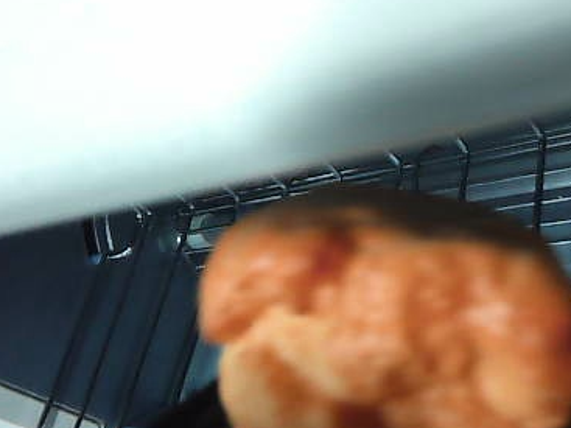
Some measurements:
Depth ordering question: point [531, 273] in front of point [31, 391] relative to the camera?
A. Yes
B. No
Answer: A
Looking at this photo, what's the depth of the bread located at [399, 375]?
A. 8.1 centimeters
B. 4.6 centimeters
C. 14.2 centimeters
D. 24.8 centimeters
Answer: A
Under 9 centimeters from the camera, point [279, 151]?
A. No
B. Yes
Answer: B
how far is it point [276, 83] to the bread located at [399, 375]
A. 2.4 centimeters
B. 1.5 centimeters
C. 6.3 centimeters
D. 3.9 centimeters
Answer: D
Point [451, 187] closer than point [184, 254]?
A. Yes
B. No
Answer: A
